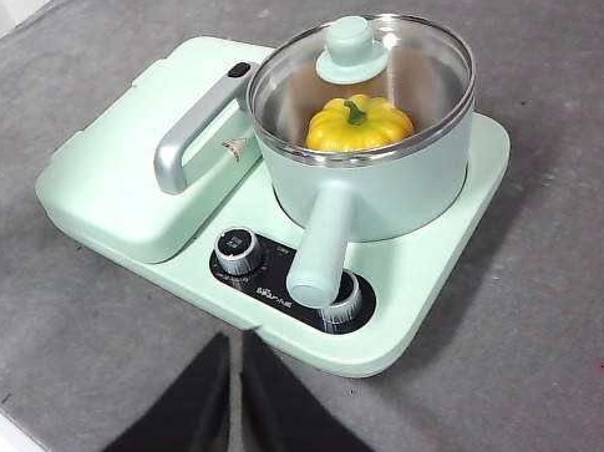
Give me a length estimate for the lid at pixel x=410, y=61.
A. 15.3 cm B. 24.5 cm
A
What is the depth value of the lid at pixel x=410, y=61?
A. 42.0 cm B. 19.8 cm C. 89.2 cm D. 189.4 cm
A
